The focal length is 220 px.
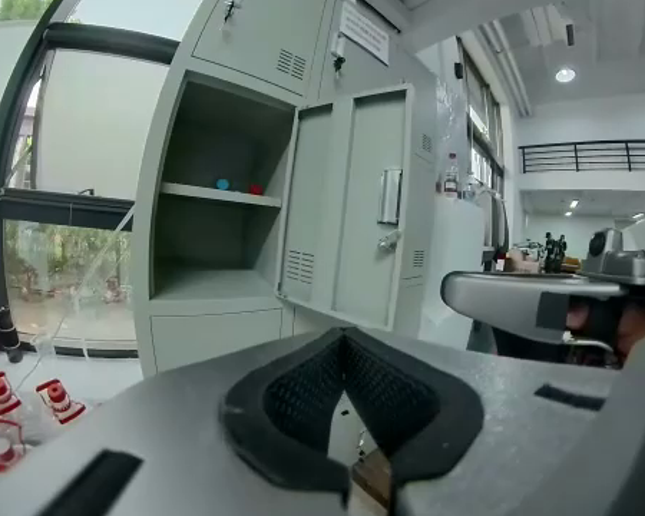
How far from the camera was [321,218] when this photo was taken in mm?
390

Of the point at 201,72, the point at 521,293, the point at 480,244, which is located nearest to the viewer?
the point at 521,293

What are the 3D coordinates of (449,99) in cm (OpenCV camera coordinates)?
(65.4, -80.1, 82.1)

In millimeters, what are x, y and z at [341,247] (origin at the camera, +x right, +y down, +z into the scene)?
(34, -19, 381)

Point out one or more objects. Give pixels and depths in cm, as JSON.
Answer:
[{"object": "open door", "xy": [359, 204], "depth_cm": 35.9}]

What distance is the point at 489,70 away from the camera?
2852 mm

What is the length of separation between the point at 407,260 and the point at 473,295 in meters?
0.647

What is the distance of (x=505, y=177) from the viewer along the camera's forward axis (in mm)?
4094

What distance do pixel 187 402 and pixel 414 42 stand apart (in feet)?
7.123

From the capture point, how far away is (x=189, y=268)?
57.2 cm

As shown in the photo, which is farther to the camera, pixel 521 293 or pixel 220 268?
pixel 220 268

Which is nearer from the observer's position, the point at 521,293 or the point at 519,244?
the point at 521,293

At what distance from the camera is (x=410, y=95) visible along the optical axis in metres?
0.274

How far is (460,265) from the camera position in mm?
880

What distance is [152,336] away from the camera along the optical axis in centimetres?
33.9

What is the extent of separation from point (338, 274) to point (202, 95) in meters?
0.478

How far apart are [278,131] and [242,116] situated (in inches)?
4.44

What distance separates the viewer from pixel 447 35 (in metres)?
0.953
